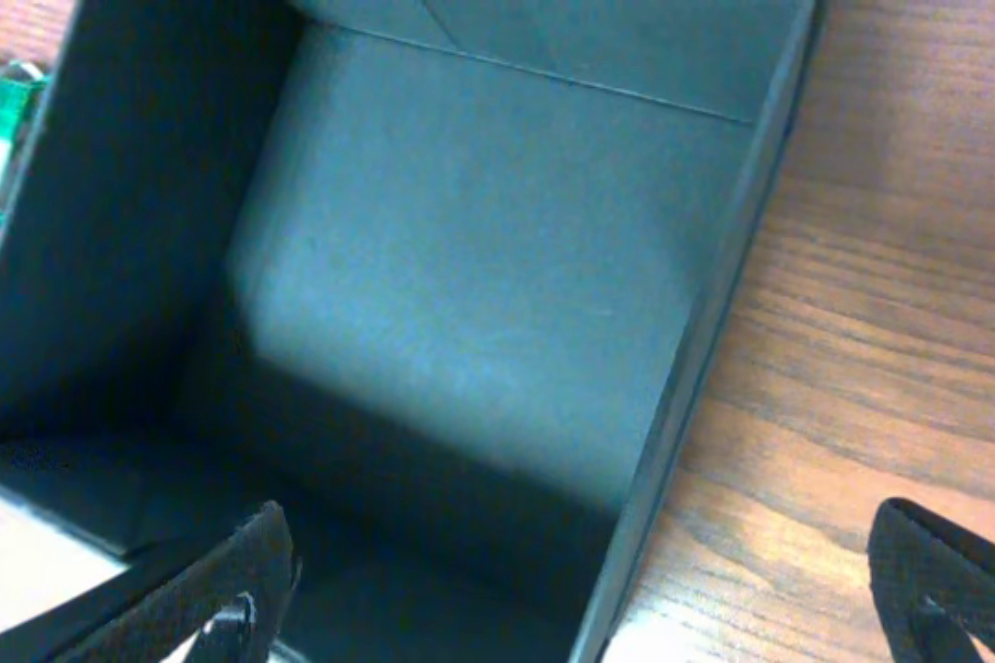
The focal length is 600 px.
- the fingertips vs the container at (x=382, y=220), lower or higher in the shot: lower
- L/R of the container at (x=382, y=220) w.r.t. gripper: left
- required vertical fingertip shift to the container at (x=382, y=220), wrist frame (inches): up by 0.6
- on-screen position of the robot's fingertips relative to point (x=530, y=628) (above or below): above
